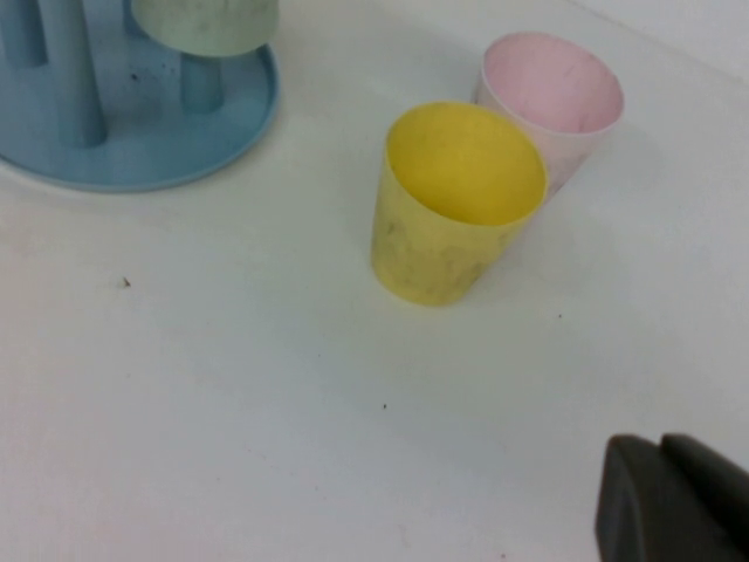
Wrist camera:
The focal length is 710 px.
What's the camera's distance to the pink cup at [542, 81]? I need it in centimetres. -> 39.3 centimetres
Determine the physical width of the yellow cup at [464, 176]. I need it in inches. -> 2.7 inches
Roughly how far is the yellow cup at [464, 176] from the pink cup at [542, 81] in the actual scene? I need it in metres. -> 0.080 metres
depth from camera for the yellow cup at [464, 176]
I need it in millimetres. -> 362 millimetres
